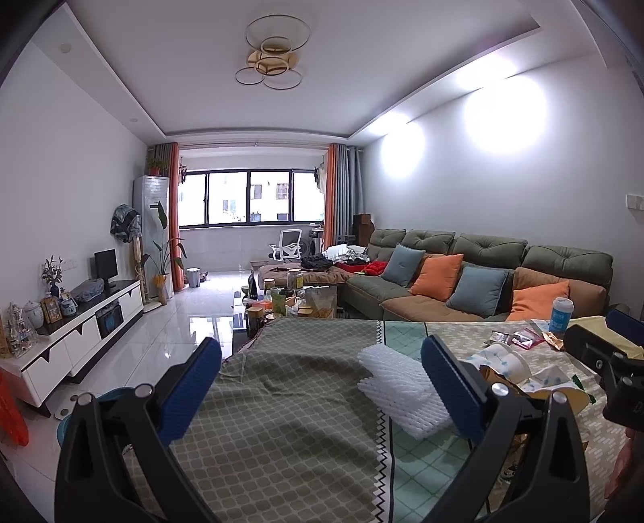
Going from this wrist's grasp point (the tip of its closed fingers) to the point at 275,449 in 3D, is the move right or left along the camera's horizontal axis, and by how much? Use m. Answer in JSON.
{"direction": "left", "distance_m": 0.041}

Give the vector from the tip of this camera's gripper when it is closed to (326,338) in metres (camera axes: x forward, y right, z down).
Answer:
(0.267, 0.006, 0.081)

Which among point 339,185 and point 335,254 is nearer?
point 335,254

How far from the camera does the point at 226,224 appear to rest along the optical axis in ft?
14.521

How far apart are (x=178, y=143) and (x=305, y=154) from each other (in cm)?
232.6

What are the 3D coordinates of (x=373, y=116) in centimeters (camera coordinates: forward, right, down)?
(266.8, 63.8, -191.2)

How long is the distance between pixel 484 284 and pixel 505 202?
754mm

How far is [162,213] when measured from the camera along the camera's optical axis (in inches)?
100.45

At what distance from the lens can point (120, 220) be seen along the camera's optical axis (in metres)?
2.053

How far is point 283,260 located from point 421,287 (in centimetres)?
264.8

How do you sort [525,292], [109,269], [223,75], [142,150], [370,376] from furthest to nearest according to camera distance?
[142,150] > [109,269] > [223,75] > [525,292] > [370,376]

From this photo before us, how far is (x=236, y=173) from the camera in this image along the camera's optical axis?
14.680 feet

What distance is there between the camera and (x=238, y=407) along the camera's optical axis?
226 mm

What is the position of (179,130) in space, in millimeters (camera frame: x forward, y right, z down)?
(2580, -1955, -1872)

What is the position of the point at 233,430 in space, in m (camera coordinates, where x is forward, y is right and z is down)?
(0.185, -0.084, 0.152)

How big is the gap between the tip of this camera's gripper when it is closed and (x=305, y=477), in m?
0.134

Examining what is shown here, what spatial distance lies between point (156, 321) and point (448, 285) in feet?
8.830

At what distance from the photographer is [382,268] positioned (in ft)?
8.196

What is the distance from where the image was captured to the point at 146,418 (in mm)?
47

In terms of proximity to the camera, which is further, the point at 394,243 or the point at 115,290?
the point at 394,243

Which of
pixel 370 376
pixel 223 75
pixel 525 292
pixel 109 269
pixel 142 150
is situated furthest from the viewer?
pixel 142 150

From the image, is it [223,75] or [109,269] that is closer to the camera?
[223,75]

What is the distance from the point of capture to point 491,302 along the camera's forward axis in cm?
125.6

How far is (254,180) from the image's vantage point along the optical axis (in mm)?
4618

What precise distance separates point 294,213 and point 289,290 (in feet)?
11.428

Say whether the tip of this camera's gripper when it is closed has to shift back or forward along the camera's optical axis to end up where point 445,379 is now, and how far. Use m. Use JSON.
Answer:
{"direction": "back", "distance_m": 0.051}

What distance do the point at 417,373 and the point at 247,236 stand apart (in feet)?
15.223
